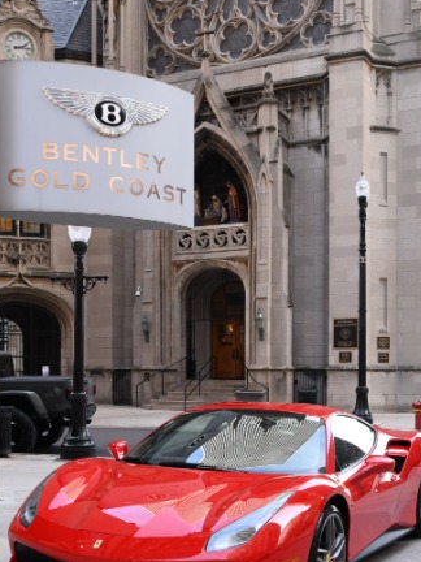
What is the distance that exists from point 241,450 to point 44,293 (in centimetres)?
2545

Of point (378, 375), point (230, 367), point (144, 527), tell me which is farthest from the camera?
point (230, 367)

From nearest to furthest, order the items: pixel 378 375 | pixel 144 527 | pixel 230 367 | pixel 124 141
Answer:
pixel 144 527 < pixel 124 141 < pixel 378 375 < pixel 230 367

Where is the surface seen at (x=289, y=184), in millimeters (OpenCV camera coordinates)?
(2507, -3087, 28543)

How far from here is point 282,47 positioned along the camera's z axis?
30433 millimetres

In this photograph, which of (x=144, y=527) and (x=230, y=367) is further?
(x=230, y=367)

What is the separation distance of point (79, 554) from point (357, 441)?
8.44 feet

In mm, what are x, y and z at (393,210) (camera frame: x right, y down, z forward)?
(5507, -2136, 26958)

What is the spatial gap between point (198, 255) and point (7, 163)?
1987 centimetres

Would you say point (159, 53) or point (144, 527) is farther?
point (159, 53)

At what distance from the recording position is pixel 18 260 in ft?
100

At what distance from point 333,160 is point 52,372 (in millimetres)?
12775

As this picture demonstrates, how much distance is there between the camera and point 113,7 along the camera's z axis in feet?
105

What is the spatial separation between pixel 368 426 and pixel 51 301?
81.8ft

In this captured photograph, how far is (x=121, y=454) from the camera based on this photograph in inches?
264

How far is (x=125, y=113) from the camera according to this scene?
10162mm

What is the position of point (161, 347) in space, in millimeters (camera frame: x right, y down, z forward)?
(-1615, 2218, 29804)

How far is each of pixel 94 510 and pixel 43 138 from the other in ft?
17.4

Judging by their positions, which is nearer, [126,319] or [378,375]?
[378,375]

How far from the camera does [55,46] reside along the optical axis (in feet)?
109

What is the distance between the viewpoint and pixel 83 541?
498 centimetres

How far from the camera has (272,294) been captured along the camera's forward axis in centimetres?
2740

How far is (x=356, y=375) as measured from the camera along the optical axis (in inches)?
1022
